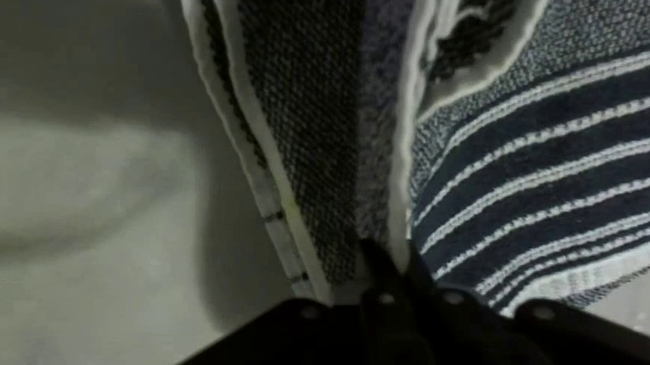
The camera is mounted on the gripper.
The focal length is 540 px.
Quick one: depth of the spot at pixel column 572, row 92? Answer: 24.4 cm
If I'm looking through this camera, how far away is the spot at pixel column 121, row 133? Answer: 23.4 cm
Which of the spot at pixel column 330, row 218 and the spot at pixel column 552, row 130 is the camera farther from? Answer: the spot at pixel column 552, row 130
